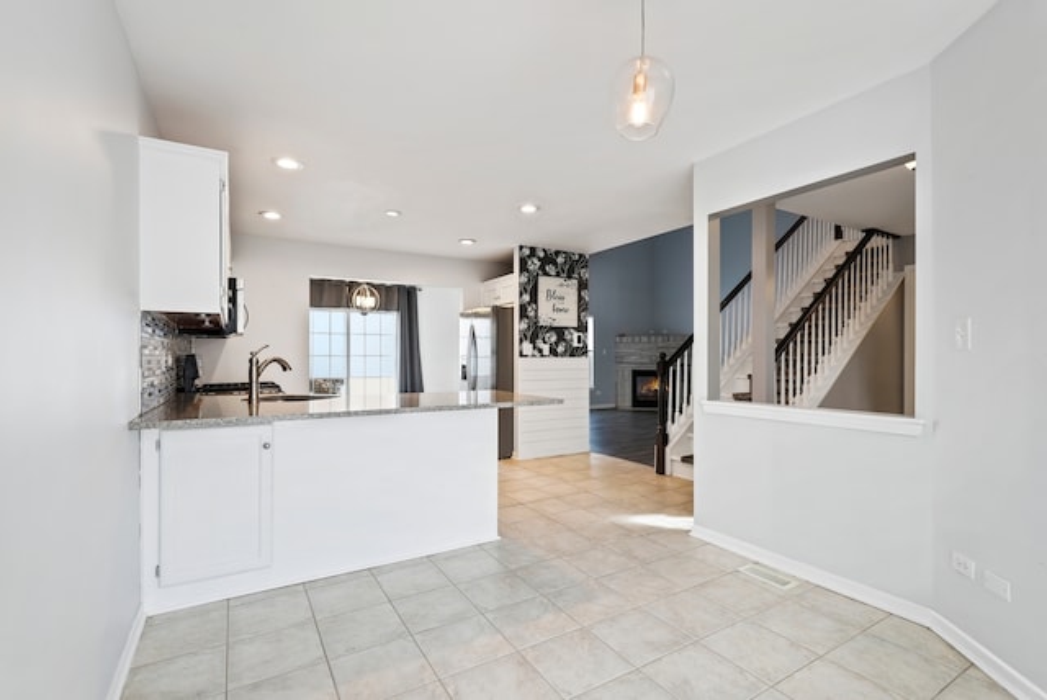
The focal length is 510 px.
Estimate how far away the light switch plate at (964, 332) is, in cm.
211.1
